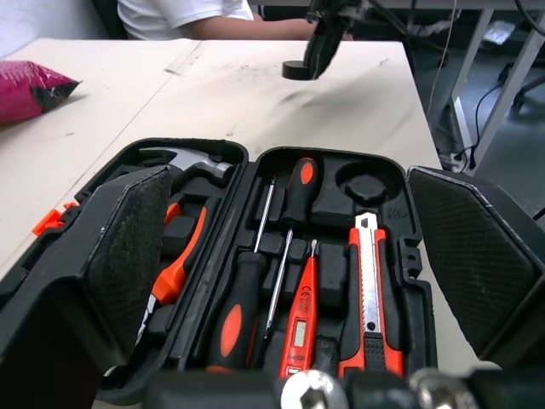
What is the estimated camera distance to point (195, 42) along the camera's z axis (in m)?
0.764

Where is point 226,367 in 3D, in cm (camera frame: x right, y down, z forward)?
(-2.6, 9.3, 18.9)

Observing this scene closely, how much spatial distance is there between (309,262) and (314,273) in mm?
10

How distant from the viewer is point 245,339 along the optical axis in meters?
0.203

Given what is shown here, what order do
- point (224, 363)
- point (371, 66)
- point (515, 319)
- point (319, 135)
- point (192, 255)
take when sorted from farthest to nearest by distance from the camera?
1. point (371, 66)
2. point (319, 135)
3. point (192, 255)
4. point (224, 363)
5. point (515, 319)

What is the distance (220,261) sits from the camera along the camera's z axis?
243 millimetres

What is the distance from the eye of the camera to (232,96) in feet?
1.660

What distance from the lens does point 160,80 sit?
576mm

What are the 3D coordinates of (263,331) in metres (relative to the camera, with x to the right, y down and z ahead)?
(-0.005, 0.083, 0.216)

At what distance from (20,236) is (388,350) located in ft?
1.114

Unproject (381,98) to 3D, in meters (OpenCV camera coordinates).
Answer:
(0.155, -0.148, 0.468)

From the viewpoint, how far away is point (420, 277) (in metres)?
0.250

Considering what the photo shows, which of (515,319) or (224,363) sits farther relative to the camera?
(224,363)

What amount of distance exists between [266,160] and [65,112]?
15.16 inches

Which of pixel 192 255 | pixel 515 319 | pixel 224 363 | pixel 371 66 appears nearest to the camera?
pixel 515 319

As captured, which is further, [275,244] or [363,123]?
[363,123]

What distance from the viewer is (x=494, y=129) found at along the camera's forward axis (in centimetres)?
126.8

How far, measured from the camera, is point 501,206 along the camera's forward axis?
66mm

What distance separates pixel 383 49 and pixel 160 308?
0.594 metres

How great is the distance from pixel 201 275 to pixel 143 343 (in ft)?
0.183

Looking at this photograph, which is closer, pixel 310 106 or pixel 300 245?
pixel 300 245

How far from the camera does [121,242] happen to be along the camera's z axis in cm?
6.5

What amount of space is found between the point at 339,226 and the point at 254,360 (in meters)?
0.127
